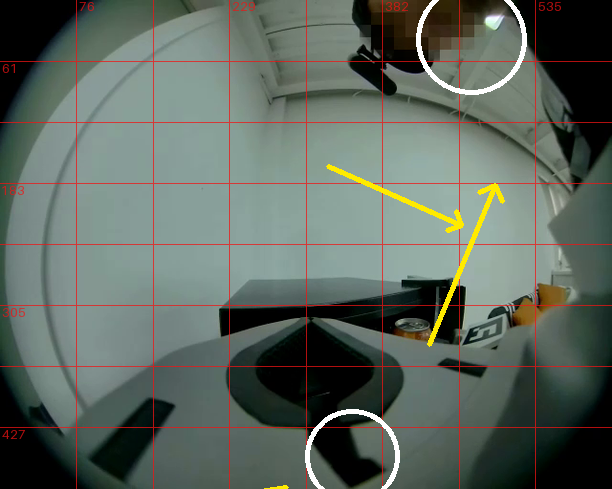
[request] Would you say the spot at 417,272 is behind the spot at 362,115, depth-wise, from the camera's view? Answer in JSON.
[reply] {"estimate": false}
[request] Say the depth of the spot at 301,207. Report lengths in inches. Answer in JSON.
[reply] {"estimate_in": 39.9}
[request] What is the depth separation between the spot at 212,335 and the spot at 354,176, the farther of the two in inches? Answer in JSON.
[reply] {"estimate_in": 18.0}
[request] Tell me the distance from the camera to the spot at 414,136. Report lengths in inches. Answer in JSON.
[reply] {"estimate_in": 36.9}
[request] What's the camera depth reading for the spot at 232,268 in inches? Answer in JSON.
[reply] {"estimate_in": 28.9}
